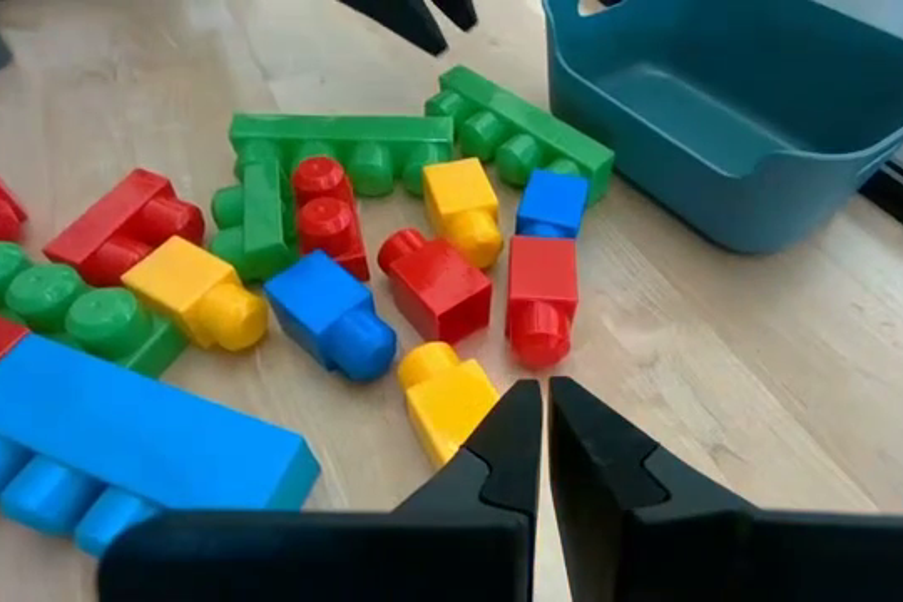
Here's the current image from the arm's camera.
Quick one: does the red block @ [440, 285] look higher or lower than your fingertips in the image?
Higher
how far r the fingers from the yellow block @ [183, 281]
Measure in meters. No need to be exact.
~0.19 m
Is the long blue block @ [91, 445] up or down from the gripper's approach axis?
Down
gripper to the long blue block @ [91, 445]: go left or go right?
Left
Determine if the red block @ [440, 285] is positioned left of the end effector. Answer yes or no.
Yes
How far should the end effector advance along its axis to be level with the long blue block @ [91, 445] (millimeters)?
~63 mm
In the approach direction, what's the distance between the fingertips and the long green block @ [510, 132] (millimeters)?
~241 mm
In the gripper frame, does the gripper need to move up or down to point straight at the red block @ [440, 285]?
Down
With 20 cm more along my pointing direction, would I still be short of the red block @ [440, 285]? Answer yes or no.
No
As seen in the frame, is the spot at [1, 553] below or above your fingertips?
Below
